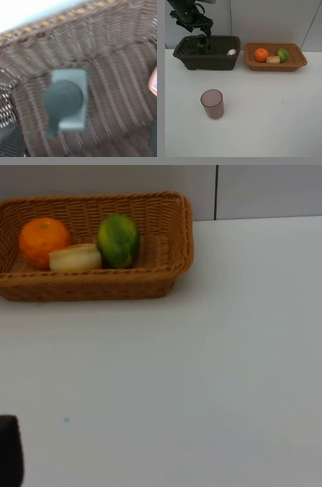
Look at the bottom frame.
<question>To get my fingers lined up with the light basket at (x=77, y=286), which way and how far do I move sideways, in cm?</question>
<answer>Maybe 11.4 centimeters to the left.</answer>
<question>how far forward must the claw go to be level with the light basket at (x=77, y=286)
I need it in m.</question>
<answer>About 0.408 meters, forward only.</answer>
